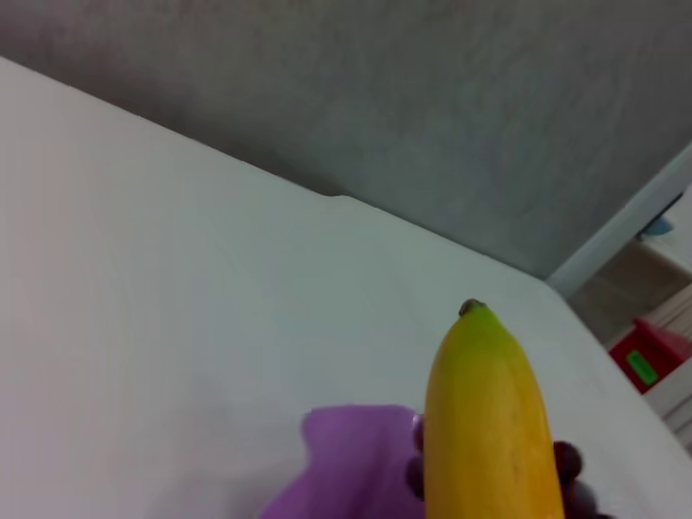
Looking through the camera, the point at (53, 47) is about 500 millimeters away.
From the lens, the point at (236, 190) is about 508 millimeters away.
The distance from the camera to the point at (207, 15) is 518 millimeters.
